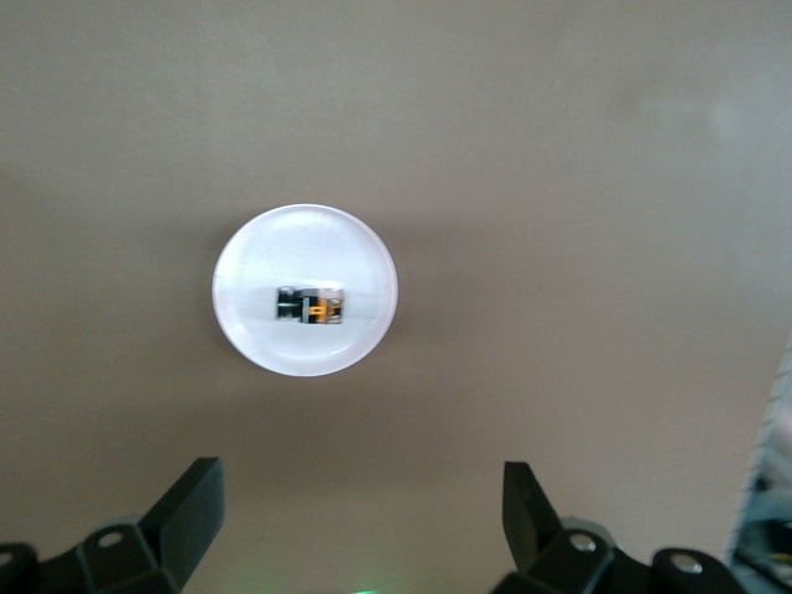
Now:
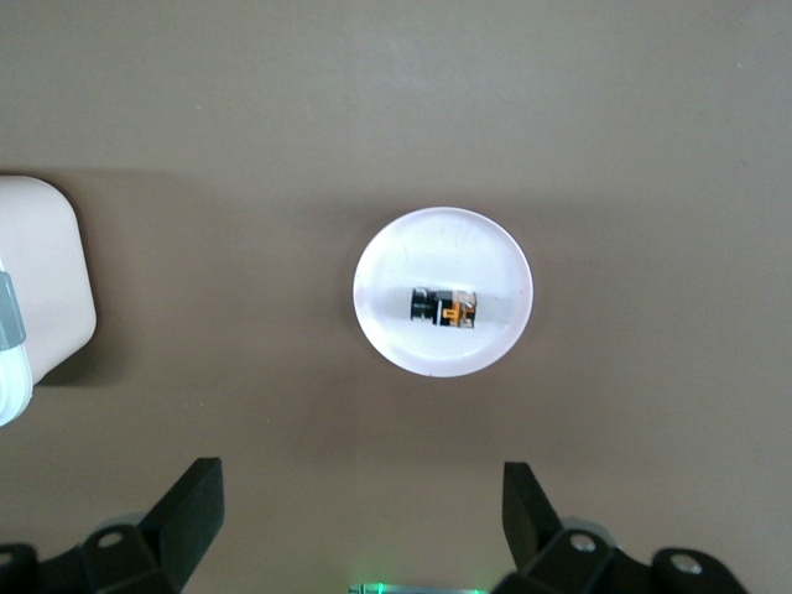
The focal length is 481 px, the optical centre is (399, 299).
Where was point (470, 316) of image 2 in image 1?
[338, 311]
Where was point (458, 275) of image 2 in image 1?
[323, 272]
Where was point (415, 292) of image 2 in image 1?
[280, 291]
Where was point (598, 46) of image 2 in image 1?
[442, 55]
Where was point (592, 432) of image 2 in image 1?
[458, 418]
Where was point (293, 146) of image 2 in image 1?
[138, 138]
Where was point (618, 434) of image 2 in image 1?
[481, 417]
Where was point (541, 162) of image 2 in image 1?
[397, 161]
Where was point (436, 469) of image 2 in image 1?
[312, 473]
